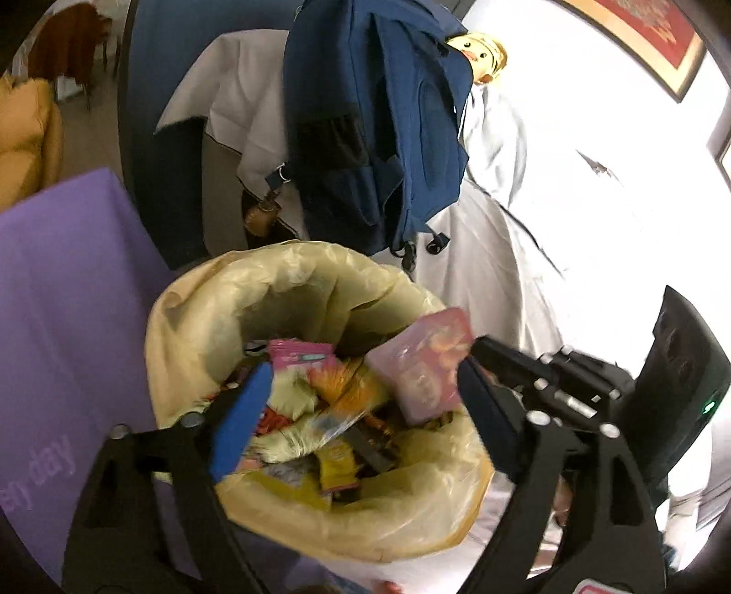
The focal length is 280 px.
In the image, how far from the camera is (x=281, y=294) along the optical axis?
0.751 feet

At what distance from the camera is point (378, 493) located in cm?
16.0

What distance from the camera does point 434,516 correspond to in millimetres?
142

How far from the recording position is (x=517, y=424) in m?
0.068

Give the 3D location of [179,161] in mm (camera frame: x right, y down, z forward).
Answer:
(-392, -280, 461)

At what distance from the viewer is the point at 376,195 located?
278 mm

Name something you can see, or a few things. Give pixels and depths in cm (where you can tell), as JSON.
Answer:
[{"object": "wrappers", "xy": [338, 398]}, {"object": "yellow trash bag", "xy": [293, 293], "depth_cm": 23.7}, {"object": "pink packet", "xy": [423, 361], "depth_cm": 17.2}]

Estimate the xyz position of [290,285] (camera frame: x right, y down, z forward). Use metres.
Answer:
(-0.058, -0.005, 0.224)

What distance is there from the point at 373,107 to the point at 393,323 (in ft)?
0.716

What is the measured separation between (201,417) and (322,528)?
0.102m

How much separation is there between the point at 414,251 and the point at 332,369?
167 mm

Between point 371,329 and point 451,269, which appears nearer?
point 371,329

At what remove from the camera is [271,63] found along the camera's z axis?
0.827ft

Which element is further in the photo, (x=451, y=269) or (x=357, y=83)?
(x=451, y=269)

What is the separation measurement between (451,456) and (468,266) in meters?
0.333

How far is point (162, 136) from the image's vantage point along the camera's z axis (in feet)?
1.256

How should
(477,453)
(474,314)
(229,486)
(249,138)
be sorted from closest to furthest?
1. (229,486)
2. (477,453)
3. (249,138)
4. (474,314)

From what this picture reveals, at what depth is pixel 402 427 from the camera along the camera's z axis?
0.695ft
